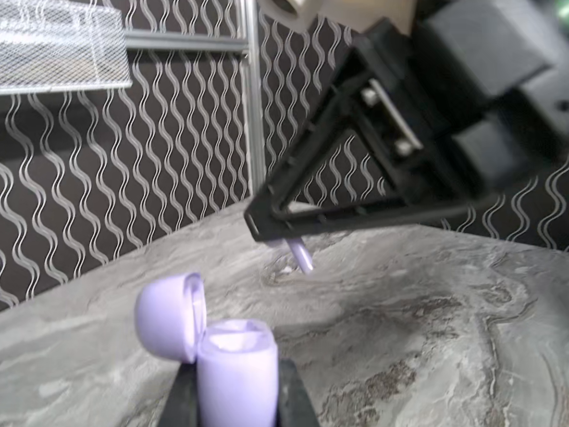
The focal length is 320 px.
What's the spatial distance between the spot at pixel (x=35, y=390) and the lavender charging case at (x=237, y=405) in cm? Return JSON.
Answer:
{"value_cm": 40.6}
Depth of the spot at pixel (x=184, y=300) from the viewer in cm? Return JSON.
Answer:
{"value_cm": 8.4}
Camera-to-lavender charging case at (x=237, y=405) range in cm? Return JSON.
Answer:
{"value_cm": 7.4}
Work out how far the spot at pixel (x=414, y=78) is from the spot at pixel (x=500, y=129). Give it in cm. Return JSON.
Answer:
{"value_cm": 3.1}
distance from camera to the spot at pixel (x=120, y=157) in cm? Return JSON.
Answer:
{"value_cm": 63.2}
